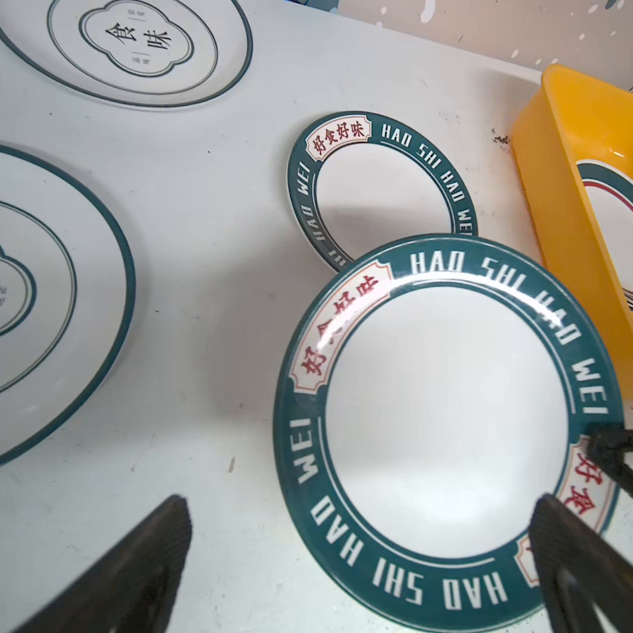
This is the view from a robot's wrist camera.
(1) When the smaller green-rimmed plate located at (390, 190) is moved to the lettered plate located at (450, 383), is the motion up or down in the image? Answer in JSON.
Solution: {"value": "down"}
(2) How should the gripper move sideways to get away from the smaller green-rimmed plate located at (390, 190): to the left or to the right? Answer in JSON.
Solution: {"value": "left"}
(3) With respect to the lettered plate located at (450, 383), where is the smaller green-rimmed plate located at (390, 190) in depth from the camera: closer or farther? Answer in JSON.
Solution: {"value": "farther"}
